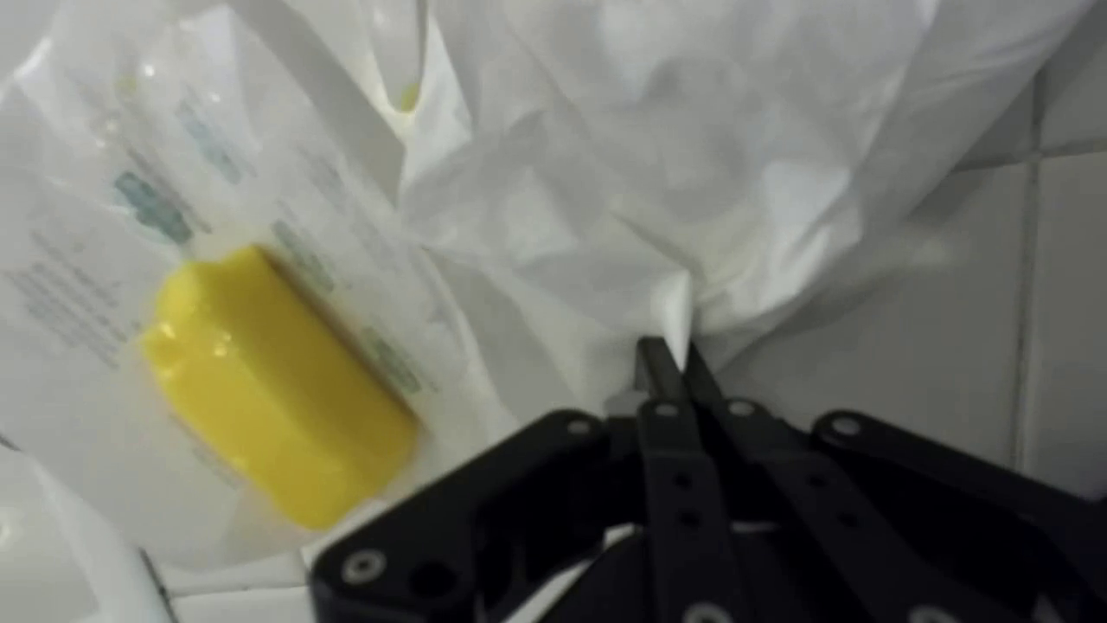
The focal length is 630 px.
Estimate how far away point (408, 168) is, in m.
0.156
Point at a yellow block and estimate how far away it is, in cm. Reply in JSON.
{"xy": [271, 390], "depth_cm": 15.7}
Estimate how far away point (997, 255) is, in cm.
16.1
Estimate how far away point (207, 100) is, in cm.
15.6
